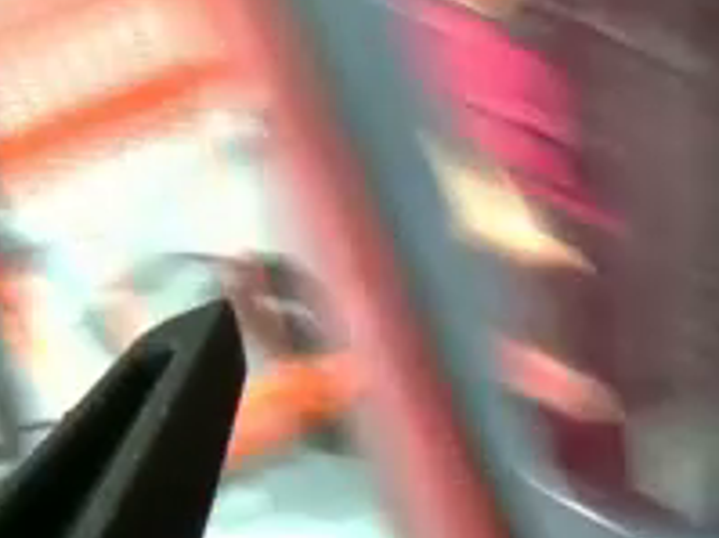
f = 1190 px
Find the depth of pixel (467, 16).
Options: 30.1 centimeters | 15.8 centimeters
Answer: 15.8 centimeters
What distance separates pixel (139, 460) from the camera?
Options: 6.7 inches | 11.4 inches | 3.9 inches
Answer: 3.9 inches
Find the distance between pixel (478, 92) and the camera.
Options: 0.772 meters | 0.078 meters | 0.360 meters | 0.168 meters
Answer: 0.168 meters
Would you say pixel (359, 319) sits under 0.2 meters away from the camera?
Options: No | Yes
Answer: No
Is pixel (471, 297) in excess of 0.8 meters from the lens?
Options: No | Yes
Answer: No
